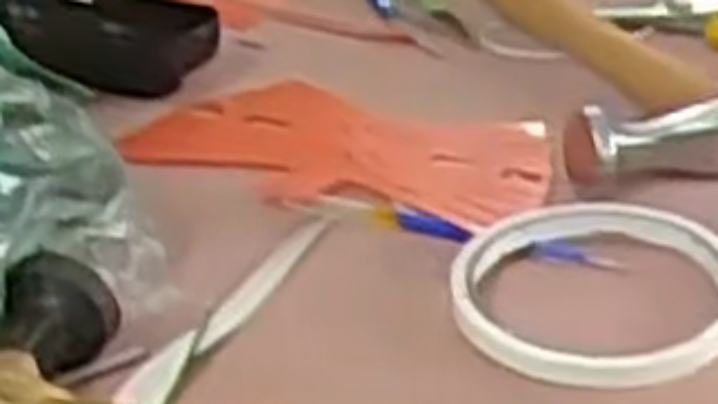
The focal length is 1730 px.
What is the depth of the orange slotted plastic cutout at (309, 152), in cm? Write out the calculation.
Edges: (133, 130), (545, 201)
Actual size ≈ 15.0 cm
Size in pixels = √((545 − 133)² + (201 − 130)²) = 418 px
Distance = focal length × actual size / size in pixels = 1730 × 15.0 / 418 = 62.1 cm
